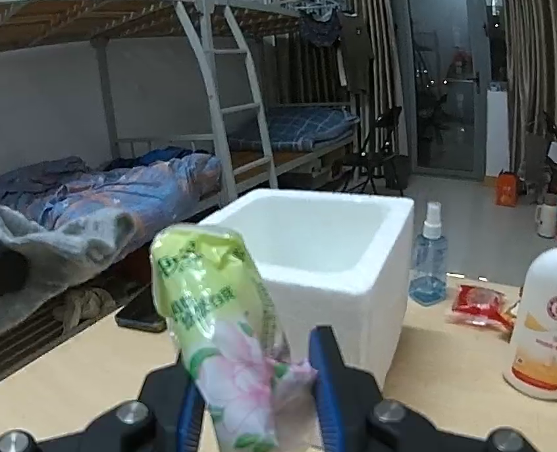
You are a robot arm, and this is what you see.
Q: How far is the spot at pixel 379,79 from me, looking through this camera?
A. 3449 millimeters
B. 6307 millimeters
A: A
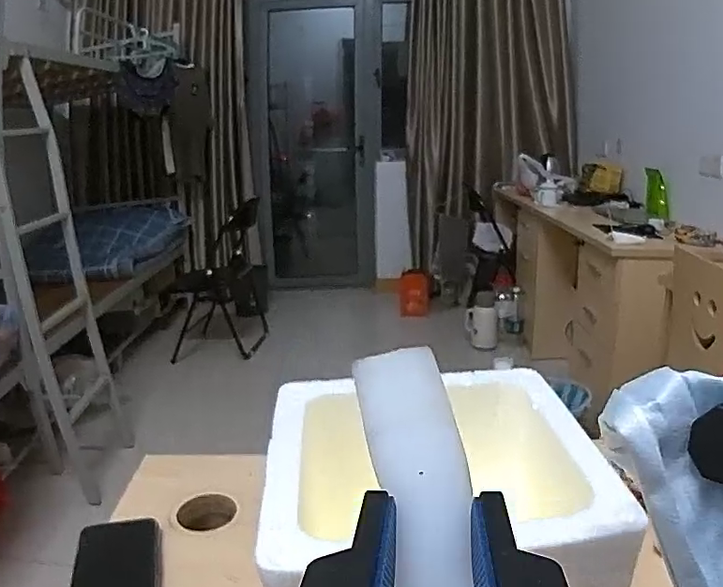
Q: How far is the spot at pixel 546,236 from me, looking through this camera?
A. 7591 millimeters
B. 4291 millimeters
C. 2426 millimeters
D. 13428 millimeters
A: C
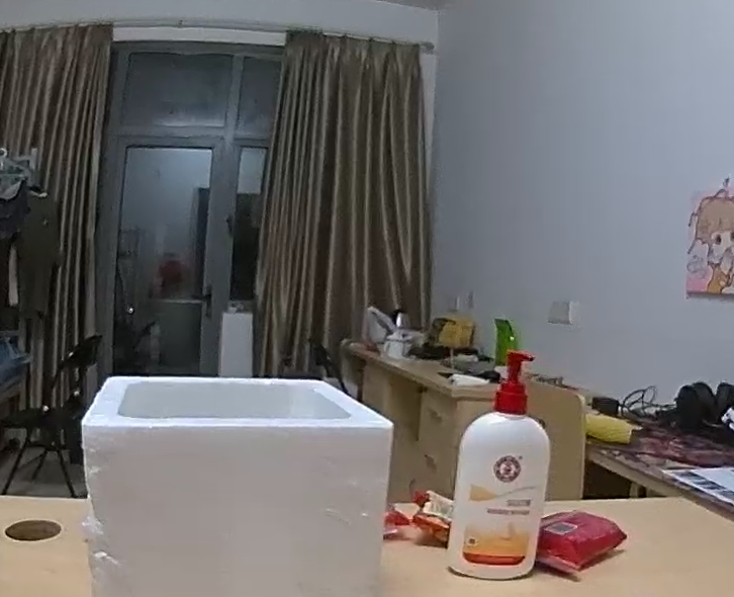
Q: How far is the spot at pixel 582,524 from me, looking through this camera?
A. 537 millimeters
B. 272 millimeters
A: A
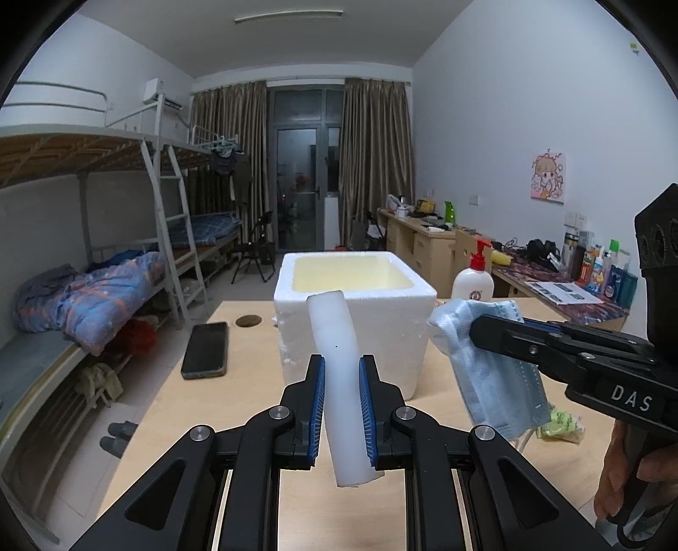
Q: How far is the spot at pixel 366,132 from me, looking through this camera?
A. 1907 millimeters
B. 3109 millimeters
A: B
